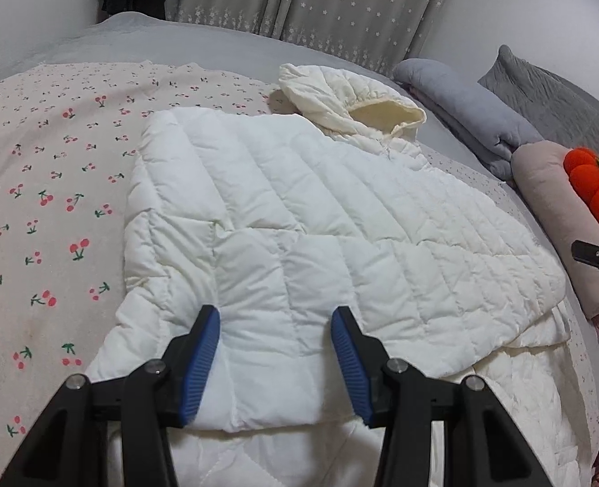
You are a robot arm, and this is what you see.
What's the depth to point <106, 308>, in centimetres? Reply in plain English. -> In this image, the depth of point <106, 308> is roughly 11.6 cm.
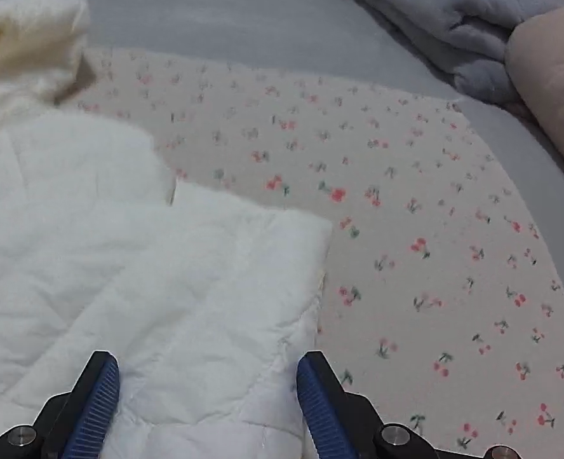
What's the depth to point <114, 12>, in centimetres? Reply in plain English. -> In this image, the depth of point <114, 12> is roughly 50.2 cm.
